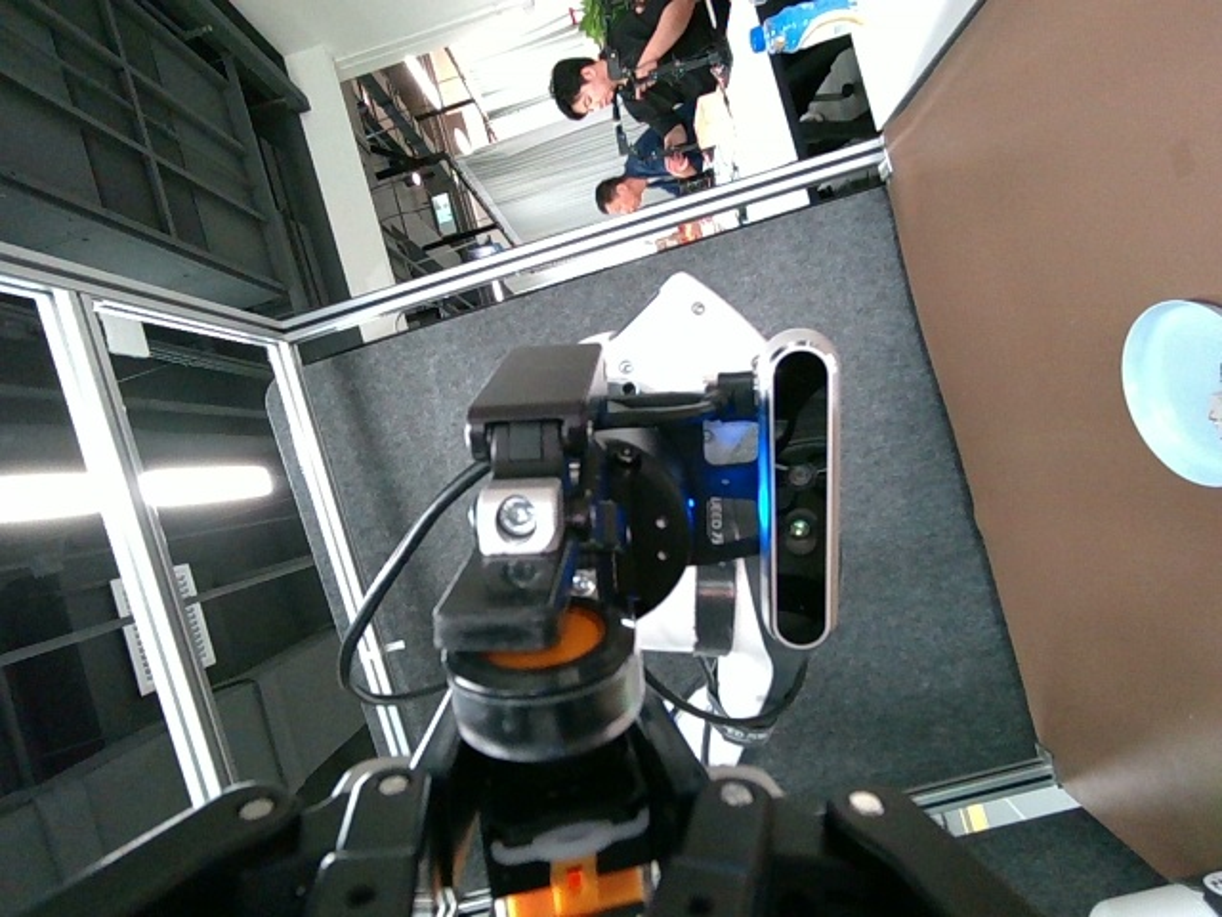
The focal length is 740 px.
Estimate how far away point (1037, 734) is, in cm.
134.6
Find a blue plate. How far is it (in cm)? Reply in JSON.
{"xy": [1173, 367], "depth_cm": 73.0}
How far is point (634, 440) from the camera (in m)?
0.24
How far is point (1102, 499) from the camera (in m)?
0.94
